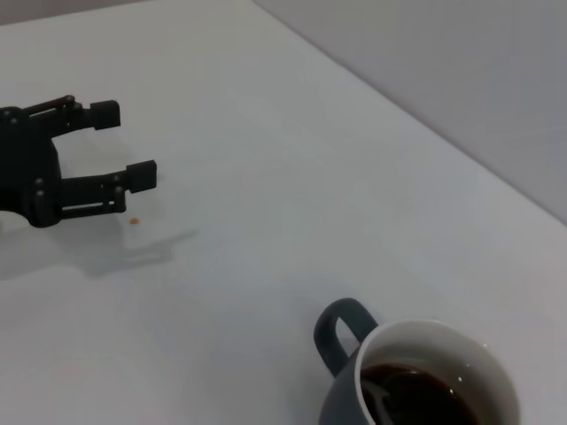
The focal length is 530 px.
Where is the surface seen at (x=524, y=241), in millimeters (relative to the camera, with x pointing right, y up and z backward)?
(190, -22, -437)

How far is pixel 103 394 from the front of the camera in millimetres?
303

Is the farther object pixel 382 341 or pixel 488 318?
pixel 488 318

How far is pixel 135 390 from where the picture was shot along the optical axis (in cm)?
30.6

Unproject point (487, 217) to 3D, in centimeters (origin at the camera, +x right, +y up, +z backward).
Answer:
(16.5, -0.3, -45.1)

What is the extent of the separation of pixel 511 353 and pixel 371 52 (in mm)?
312

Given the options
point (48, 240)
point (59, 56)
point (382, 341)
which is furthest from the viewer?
point (59, 56)

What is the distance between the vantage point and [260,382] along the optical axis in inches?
12.58

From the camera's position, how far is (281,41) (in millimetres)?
611

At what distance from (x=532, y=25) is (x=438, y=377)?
0.903 ft

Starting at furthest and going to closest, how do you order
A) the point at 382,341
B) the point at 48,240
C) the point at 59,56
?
the point at 59,56 > the point at 48,240 > the point at 382,341

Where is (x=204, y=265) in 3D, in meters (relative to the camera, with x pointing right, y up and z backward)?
(-0.060, -0.036, -0.375)

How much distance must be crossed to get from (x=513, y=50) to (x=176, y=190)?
0.28 metres

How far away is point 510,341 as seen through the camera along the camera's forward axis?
1.206 ft

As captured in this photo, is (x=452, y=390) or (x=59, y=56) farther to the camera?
(x=59, y=56)

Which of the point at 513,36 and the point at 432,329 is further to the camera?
the point at 513,36

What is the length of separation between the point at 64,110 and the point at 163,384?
0.20m

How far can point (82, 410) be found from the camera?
295 mm

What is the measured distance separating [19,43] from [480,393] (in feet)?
1.70

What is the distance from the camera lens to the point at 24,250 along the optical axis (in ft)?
1.19

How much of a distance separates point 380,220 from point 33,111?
263 millimetres

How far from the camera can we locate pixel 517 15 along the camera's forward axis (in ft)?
1.32

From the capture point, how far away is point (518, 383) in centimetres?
34.6
